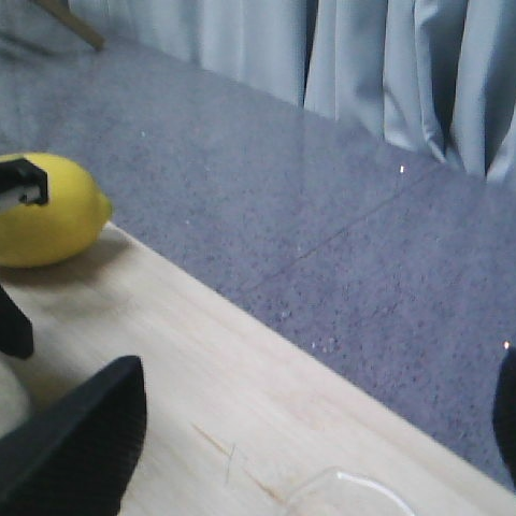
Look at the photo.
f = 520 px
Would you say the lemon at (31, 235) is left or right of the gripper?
left
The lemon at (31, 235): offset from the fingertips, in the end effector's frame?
16.3 cm to the left; 2.7 cm down; 18.2 cm forward
